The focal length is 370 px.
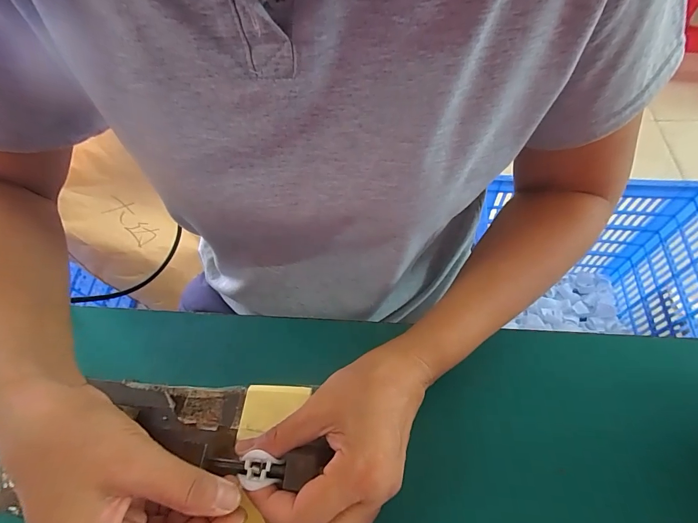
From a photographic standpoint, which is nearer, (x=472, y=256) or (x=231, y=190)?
(x=231, y=190)

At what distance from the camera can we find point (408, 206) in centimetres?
22.2

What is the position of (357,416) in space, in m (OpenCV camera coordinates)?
(0.005, 0.093, 0.222)

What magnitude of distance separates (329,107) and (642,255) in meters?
1.007

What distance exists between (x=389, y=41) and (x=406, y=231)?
0.106 meters

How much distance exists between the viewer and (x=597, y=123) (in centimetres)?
24.6

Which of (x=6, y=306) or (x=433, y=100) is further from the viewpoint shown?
(x=6, y=306)

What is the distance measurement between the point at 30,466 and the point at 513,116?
0.304 m

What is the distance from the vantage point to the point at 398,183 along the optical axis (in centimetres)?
21.3

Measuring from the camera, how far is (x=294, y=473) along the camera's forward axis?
0.716ft

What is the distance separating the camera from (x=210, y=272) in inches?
17.32

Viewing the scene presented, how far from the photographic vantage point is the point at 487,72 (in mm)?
192

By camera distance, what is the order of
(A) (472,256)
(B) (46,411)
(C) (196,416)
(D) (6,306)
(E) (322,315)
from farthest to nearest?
(E) (322,315) → (A) (472,256) → (C) (196,416) → (D) (6,306) → (B) (46,411)

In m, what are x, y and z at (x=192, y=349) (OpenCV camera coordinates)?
(-0.141, 0.080, 0.334)

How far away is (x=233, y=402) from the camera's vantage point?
0.959 feet

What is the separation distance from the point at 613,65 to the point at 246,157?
22.7 centimetres

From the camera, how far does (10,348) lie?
19.9 centimetres

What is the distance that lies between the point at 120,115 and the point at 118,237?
0.765m

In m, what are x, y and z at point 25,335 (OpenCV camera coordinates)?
(-0.185, 0.042, 0.211)

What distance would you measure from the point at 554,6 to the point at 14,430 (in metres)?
0.328

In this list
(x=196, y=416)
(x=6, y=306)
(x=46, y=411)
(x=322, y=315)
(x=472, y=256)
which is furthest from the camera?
(x=322, y=315)

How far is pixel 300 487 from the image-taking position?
0.213 meters

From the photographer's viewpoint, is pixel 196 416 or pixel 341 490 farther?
pixel 196 416
